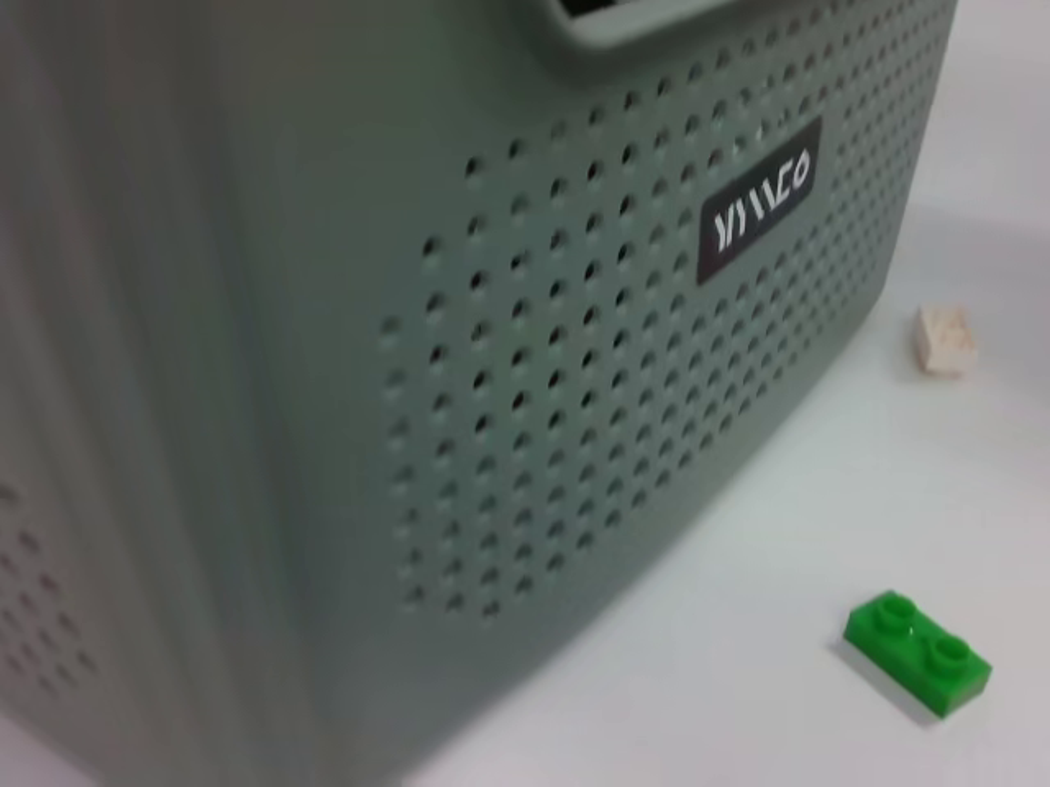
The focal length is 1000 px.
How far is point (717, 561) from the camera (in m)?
0.288
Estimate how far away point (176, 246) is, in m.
0.126
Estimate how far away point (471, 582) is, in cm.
20.7
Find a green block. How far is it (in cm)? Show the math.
Position in the image: (927, 659)
Endpoints: (895, 678), (937, 626)
Size in pixels = sqrt((937 - 895)^2 + (678 - 626)^2) = 67 px
Actual size ≈ 1.7 cm
Depth = focal length * actual size / size in pixels = 1000 * 1.7 / 67 = 25.4 cm
